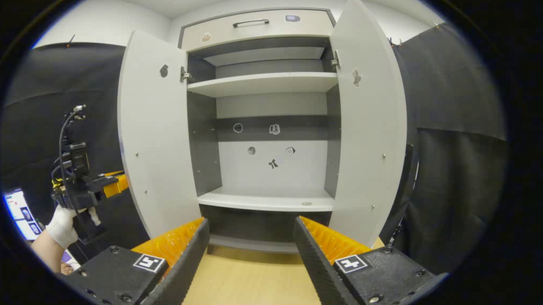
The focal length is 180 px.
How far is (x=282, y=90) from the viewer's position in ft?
2.229

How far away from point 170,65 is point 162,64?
0.034 meters

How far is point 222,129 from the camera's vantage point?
0.867m

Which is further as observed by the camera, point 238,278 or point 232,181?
point 232,181

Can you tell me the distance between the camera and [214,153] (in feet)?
2.733

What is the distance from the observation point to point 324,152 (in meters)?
0.831

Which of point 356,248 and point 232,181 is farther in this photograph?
point 232,181

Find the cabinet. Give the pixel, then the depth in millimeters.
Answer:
(271, 120), 831 millimeters

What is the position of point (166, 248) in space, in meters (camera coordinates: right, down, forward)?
(-0.067, 0.073, 0.081)

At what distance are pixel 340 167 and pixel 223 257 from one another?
65.5 centimetres

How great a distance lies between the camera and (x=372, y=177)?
0.287 metres

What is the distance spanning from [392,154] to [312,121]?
0.617 m

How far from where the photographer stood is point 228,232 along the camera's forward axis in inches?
28.06

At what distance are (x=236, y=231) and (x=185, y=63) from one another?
84.6 centimetres

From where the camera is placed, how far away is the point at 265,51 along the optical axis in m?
0.598

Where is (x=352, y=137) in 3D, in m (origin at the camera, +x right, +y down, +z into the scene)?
(0.209, -0.042, 0.402)

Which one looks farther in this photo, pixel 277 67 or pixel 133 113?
pixel 277 67

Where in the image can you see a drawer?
(254, 24)

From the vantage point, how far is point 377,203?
0.250 m
